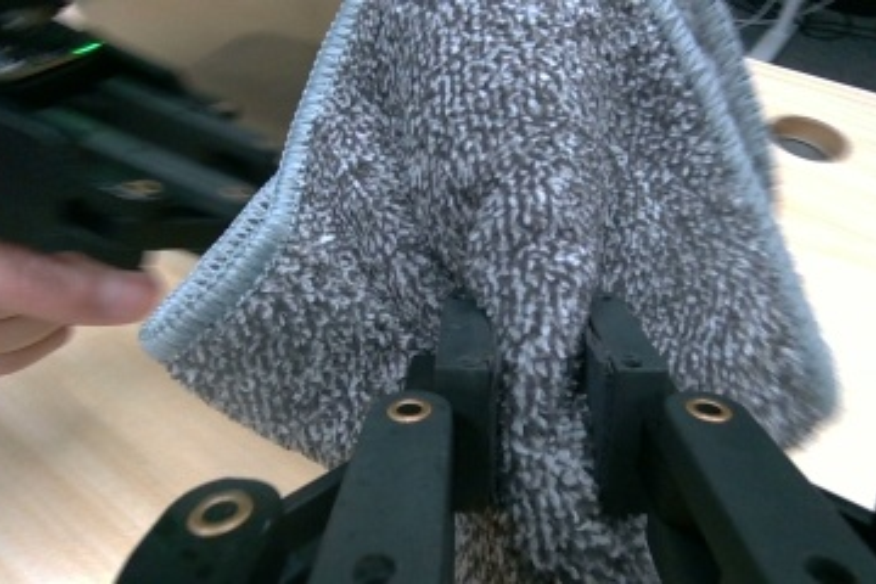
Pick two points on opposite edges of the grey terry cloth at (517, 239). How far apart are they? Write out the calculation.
True size ~ 11.9 cm
Edges: (307, 87), (800, 444)
Size in pixels = sqrt((800 - 307)**2 + (444 - 87)**2) = 609 px
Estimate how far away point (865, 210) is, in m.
0.30
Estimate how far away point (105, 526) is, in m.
0.19
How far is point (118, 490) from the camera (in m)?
0.20
